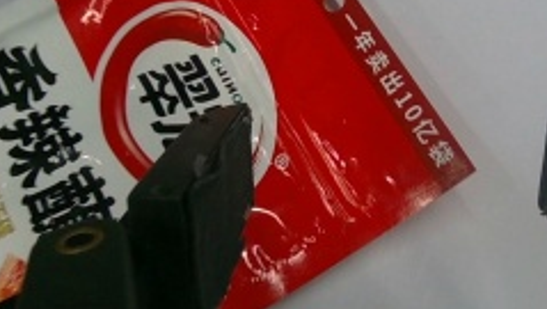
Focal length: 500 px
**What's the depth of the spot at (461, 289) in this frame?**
16.3 cm

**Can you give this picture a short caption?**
Gripper over a snack packet

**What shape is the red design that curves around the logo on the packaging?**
It is a curved red chili pepper with a green stem.

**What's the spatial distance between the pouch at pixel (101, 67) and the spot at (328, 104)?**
8.9 cm

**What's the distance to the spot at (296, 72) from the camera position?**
18.0 cm

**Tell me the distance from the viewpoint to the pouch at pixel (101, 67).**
20.1 cm

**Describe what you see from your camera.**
A dark gripper is in front of a shiny red and white food packet with Chinese writing, lying on a pale surface.

